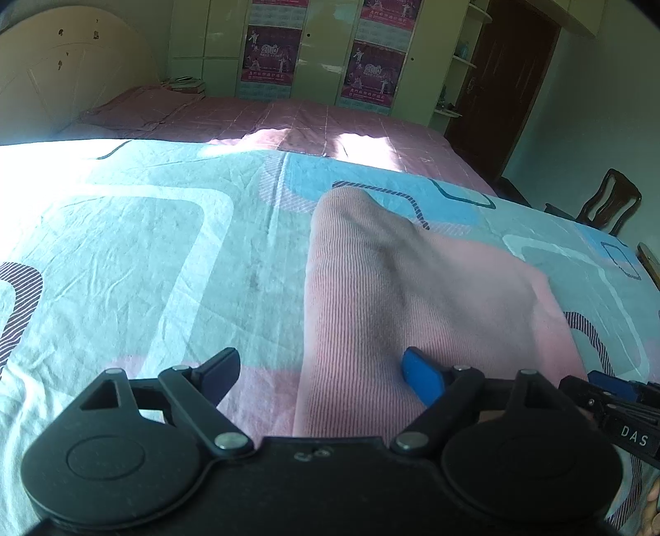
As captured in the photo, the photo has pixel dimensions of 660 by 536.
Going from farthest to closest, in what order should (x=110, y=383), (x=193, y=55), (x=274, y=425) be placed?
(x=193, y=55) > (x=274, y=425) > (x=110, y=383)

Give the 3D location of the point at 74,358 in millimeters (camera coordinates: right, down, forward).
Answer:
(-158, 50, 142)

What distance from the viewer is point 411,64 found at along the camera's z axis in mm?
1781

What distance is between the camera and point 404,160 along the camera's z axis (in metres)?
1.062

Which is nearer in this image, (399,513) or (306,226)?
(399,513)

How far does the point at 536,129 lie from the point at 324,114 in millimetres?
2484

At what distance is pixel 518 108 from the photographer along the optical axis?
2290mm

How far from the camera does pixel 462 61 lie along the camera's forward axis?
6.270ft

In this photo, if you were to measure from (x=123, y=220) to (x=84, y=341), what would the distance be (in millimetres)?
131

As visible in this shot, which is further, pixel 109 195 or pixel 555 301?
pixel 109 195

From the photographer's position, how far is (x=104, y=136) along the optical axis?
910 mm

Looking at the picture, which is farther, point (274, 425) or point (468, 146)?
point (468, 146)

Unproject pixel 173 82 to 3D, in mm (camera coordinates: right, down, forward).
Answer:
(-1091, -1420, 1684)

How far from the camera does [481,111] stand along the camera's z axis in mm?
2372

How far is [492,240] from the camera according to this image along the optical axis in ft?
1.100

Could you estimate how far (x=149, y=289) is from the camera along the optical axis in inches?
7.66

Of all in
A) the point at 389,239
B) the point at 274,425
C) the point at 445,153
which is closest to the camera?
the point at 274,425

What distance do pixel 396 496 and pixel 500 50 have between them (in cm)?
327.5

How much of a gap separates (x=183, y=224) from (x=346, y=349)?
0.190 m

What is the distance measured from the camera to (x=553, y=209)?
5.531ft

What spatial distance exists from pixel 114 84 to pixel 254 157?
5.348ft

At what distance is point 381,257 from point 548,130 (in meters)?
3.246

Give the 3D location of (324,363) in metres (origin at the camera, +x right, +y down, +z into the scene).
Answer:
(0.000, 0.040, 0.145)
